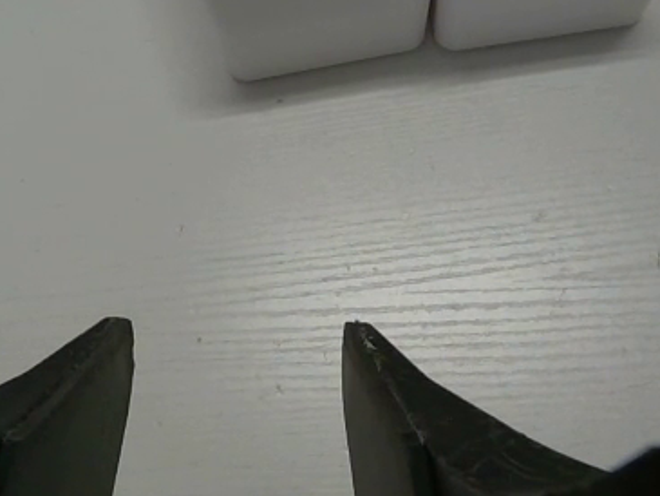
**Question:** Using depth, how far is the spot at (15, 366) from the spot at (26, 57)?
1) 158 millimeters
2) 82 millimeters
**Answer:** 1

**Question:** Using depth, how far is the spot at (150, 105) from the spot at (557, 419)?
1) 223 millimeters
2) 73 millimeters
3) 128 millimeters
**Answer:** 1

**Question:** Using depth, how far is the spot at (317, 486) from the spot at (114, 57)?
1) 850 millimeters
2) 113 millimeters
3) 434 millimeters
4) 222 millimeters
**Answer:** 4

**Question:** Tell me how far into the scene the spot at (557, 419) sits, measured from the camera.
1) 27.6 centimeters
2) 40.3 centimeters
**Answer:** 1

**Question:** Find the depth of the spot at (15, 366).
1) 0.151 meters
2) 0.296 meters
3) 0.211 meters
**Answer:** 2

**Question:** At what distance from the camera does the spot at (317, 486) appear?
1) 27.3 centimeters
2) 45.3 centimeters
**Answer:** 1

